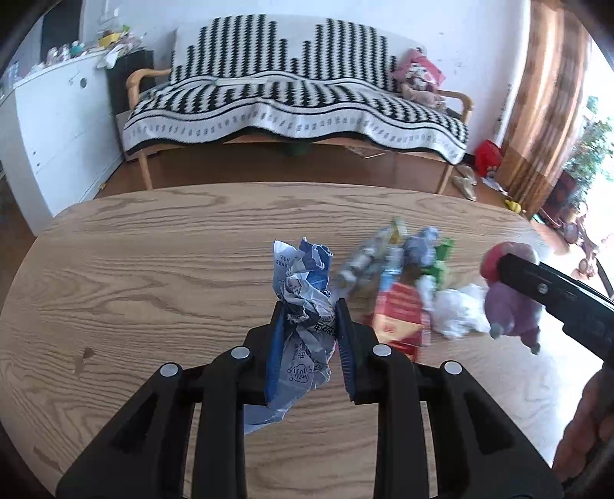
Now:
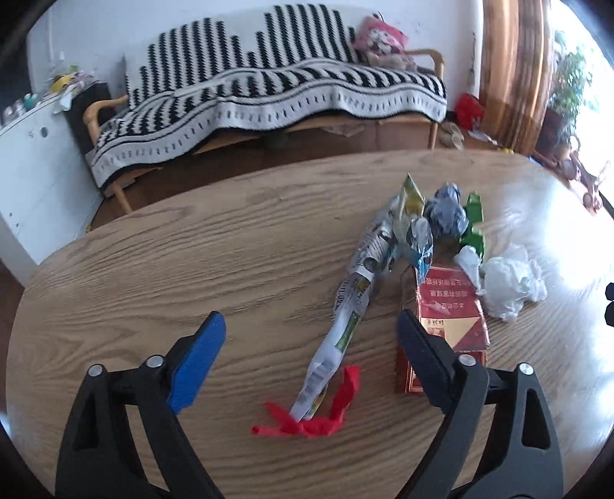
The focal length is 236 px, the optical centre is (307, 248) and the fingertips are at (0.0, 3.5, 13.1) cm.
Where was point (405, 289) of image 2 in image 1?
[374, 294]
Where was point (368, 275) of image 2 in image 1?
[349, 278]
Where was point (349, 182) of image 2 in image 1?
[355, 208]
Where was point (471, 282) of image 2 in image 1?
[422, 300]
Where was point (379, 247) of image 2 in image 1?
[362, 261]
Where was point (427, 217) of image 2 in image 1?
[405, 248]
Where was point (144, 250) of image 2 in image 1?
[179, 222]
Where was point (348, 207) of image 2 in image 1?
[349, 227]
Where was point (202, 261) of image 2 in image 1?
[229, 242]
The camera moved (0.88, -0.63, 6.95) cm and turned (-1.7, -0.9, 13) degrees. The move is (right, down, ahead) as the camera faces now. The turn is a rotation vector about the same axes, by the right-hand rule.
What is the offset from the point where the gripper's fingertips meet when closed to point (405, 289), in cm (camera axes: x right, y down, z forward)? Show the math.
Match in image 1: (374, 294)
Lens distortion: too large to triangulate
Depth ~ 15.3 cm
Right of the camera ~ 6.9 cm
Down from the camera ~ 2.9 cm
From the fingertips = (right, down, depth) - fingertips = (6.9, 2.9, 15.3) - (0.0, 3.5, 13.1) = (6.9, -0.6, 2.2) cm
Between the fingers? no
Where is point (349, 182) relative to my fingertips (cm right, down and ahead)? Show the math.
Match in image 1: (355, 208)
Lens distortion: small
With the camera's turn undone = (355, 208) rotated by (1.7, 0.9, -13) degrees = (348, 190)
Shift in y = 190 - 182 = 8 px, too small to triangulate
Depth ~ 26.0 cm
Right of the camera ~ 4.8 cm
Down from the camera ~ -7.6 cm
From the fingertips = (right, down, depth) - fingertips = (4.8, -7.6, 26.0) - (0.0, 3.5, 13.1) = (4.8, -11.1, 12.9) cm
Between the fingers? no
